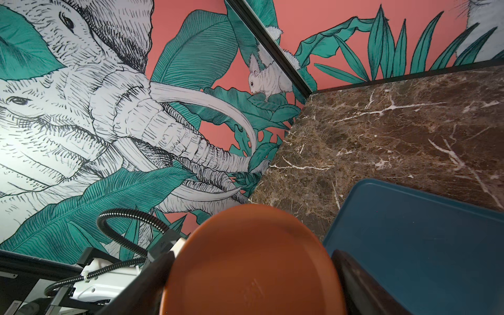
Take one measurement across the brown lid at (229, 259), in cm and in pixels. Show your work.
Physical size: about 6.9 cm
Opposite edges: (175, 259), (330, 259)
Apparent size = 330 - 175 = 155 px
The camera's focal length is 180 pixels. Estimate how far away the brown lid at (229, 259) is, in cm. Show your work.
Depth = focal length * physical size / apparent size = 180 * 6.9 / 155 = 8.0 cm
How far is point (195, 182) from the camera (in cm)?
67.3
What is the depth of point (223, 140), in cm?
69.4
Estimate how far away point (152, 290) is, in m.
0.08
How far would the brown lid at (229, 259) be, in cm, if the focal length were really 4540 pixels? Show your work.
Depth = focal length * physical size / apparent size = 4540 * 6.9 / 155 = 202.1 cm
